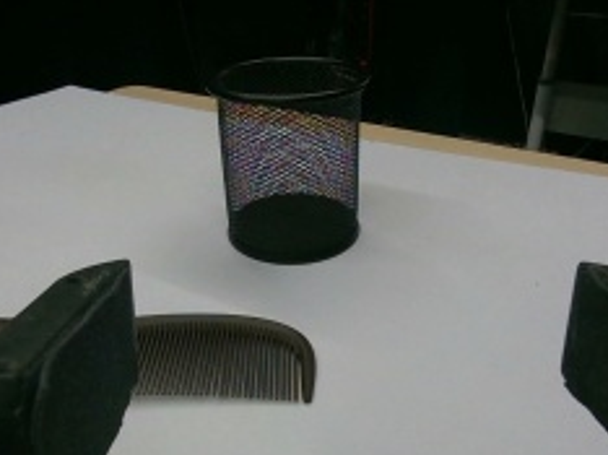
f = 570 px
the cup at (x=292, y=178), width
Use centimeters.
Best guess: 7.5 centimeters.

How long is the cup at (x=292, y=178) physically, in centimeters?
Approximately 12.7 centimeters.

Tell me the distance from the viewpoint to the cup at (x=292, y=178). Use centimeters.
30.0 centimeters or so.

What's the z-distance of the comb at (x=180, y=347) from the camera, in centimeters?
Somewhere near 26.0 centimeters.

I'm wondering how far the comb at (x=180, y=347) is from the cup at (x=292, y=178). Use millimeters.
Estimated: 105 millimeters.

